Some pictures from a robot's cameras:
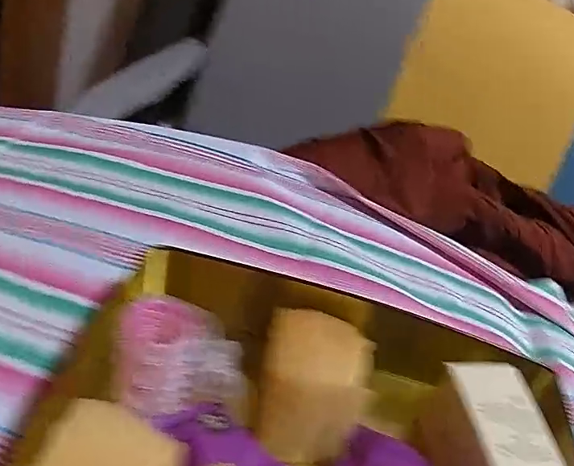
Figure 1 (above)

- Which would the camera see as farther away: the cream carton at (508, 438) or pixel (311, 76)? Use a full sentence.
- From the camera's viewpoint, the farther of the cream carton at (508, 438) and pixel (311, 76) is pixel (311, 76).
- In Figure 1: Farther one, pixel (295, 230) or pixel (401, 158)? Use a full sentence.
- Between pixel (295, 230) and pixel (401, 158), the greater distance from the camera belongs to pixel (401, 158).
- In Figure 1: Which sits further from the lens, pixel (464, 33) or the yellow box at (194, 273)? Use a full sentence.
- For the yellow box at (194, 273) versus pixel (464, 33), the deeper object is pixel (464, 33).
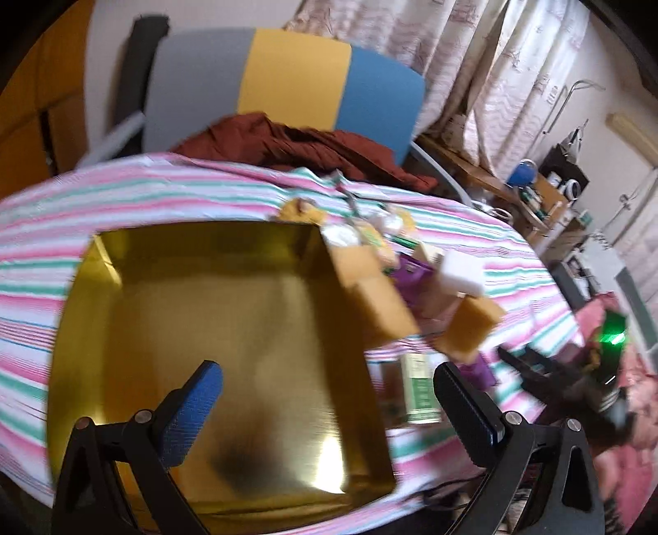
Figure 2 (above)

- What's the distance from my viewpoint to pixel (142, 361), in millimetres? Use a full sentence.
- The camera sees pixel (142, 361) at a depth of 185 mm.
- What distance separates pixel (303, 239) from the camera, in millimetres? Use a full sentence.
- Measured from the camera, pixel (303, 239) is 293 mm away.
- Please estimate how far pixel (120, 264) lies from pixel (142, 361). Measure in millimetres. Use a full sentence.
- The actual distance between pixel (120, 264) and pixel (142, 361) is close to 135 mm.
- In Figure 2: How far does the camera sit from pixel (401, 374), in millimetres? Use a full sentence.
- The z-distance from the camera to pixel (401, 374) is 222 mm.
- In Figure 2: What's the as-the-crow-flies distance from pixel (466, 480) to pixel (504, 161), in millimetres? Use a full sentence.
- The estimated distance from pixel (504, 161) to pixel (466, 480) is 1850 mm.
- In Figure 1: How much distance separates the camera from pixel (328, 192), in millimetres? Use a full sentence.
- From the lens, pixel (328, 192) is about 506 mm away.
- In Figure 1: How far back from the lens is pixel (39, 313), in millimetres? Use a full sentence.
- The camera depth at pixel (39, 313) is 286 mm.
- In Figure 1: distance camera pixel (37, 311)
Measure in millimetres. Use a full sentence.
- The z-distance from the camera to pixel (37, 311) is 287 mm.
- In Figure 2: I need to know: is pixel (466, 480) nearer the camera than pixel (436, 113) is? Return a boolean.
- true
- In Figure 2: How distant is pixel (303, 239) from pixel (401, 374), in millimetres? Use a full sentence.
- A string stretched from pixel (401, 374) to pixel (303, 239) would measure 183 mm.
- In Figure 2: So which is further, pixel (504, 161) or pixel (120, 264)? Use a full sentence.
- In terms of distance to the camera, between pixel (504, 161) and pixel (120, 264) the larger belongs to pixel (504, 161).
